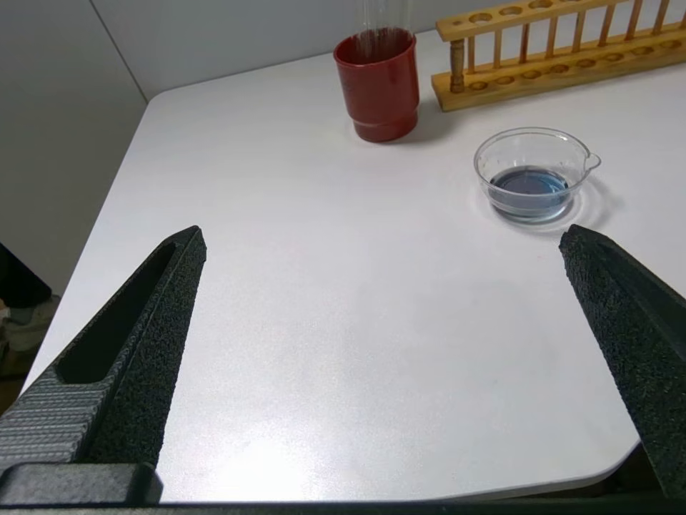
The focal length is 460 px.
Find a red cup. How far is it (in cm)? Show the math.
Pixel: (378, 79)
Endpoints: (343, 94), (416, 78)
Apparent size = √((416 − 343)² + (94 − 78)²) = 75 px
Real size ≈ 7.3 cm
Distance = focal length × real size / apparent size = 460 × 7.3 / 75 = 44.8 cm
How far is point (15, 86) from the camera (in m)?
0.675
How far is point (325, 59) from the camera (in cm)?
63.5
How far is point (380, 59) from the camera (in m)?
0.468
